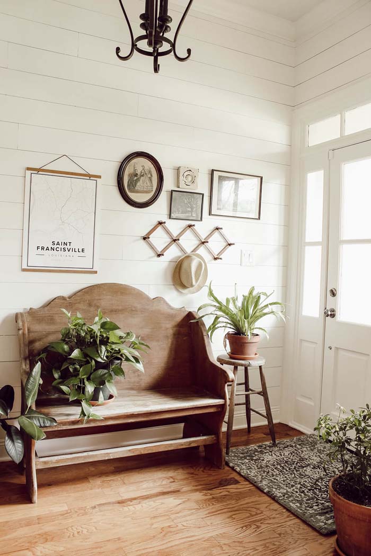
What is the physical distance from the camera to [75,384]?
2406 mm

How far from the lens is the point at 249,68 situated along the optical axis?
3.43m

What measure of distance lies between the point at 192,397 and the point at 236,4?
281 cm

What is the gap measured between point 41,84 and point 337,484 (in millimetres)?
2745

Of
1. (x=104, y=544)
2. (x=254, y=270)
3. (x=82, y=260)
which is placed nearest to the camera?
(x=104, y=544)

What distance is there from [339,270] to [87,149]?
6.31ft

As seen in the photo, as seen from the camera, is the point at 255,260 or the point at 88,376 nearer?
the point at 88,376

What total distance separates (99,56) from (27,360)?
197cm

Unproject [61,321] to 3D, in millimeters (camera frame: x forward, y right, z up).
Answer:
(2750, -766, -269)

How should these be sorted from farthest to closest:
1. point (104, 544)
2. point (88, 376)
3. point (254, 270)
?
point (254, 270) → point (88, 376) → point (104, 544)

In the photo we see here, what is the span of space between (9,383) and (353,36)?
324cm

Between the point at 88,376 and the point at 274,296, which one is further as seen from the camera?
the point at 274,296

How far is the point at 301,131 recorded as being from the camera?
355 cm

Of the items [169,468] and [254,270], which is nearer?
[169,468]

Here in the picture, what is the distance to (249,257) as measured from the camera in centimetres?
346

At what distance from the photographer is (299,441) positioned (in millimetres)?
3178

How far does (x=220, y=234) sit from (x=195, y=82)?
1113 mm

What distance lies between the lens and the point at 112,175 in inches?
116

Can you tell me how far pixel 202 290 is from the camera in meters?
3.27

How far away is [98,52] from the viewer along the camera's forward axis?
2.89 metres

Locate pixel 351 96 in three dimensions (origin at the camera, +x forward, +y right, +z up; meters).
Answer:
(3.10, 1.15, 1.26)

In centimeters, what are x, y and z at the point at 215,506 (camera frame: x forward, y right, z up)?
(231, 15, -118)

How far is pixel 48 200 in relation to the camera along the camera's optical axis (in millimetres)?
2775
